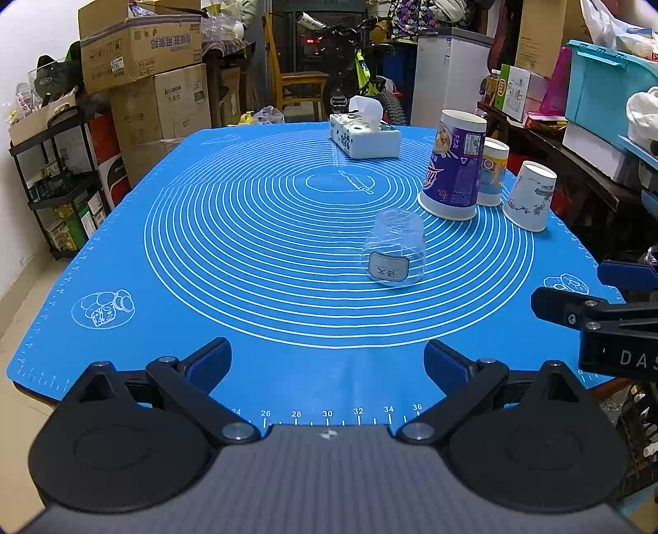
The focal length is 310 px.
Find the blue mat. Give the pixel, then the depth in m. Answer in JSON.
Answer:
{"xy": [246, 247], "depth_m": 0.302}

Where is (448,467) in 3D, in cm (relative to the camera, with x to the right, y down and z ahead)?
(2.3, 3.9, 4.7)

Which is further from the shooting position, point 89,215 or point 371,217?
point 89,215

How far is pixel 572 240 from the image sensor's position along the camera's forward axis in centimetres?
32.6

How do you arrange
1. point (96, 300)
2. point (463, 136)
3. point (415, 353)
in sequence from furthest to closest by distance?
point (463, 136), point (96, 300), point (415, 353)

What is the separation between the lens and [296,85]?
197.3 centimetres

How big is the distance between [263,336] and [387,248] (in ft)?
0.393

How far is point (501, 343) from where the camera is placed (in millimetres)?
213

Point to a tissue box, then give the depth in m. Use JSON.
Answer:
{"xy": [364, 133], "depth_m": 0.454}

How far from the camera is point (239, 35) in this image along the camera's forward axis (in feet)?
4.381

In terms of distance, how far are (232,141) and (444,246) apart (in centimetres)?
47.7

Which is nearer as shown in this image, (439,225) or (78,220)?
(439,225)

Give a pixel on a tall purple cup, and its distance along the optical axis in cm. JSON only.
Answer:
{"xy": [453, 165], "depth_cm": 31.2}

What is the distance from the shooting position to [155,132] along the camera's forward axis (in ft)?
2.899

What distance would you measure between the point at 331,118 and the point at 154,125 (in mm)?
733

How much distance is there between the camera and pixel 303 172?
441 mm

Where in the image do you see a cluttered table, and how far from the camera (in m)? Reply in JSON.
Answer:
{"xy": [574, 159], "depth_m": 0.620}

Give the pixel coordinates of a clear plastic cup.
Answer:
(394, 247)

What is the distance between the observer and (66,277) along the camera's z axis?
0.845ft

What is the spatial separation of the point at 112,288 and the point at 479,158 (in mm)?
416

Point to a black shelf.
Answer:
[54,185]

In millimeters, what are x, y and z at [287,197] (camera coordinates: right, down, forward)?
(-53, -89, 379)

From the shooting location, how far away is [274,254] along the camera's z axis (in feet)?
0.964
